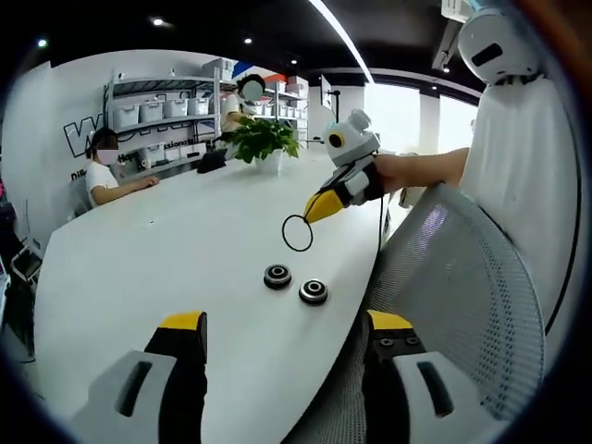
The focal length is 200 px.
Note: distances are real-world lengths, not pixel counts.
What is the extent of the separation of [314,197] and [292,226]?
0.224 metres

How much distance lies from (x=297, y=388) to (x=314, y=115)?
5987 mm

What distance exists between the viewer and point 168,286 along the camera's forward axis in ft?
0.932

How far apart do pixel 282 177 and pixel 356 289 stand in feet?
2.301

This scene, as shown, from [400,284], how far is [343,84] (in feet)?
19.862

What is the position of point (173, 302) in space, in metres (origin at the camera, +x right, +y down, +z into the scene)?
(-0.192, 0.124, 0.256)

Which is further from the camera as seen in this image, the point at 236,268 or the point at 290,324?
the point at 236,268

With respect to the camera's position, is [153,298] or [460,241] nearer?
[460,241]

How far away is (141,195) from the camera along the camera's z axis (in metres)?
0.751

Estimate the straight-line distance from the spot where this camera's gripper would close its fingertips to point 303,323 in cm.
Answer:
14.6

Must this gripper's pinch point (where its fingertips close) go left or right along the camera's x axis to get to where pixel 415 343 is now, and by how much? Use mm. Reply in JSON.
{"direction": "right", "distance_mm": 53}

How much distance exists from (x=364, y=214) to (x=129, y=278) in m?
0.615

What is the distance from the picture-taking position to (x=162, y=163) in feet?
6.200

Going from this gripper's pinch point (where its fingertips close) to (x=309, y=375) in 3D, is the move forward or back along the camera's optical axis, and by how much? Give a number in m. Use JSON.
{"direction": "forward", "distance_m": 0.058}

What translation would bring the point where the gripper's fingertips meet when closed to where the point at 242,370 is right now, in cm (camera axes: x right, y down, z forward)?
(-6.1, 11.0, 6.0)

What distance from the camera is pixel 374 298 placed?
30.8 centimetres

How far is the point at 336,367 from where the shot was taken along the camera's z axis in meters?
0.186

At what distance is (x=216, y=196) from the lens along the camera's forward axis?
0.680m

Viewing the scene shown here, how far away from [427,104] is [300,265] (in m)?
5.948

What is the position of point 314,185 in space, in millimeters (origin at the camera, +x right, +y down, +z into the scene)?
(92, -161, 784)

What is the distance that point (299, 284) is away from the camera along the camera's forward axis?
1.006 ft

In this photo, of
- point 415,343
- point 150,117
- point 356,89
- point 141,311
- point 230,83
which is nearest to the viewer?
point 415,343

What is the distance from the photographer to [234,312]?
253 millimetres

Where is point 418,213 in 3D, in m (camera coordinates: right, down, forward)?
(0.236, -0.022, 0.311)

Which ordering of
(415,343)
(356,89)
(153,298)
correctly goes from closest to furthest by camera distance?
(415,343), (153,298), (356,89)

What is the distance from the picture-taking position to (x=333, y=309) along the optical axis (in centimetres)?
26.0

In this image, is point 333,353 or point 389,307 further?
point 389,307
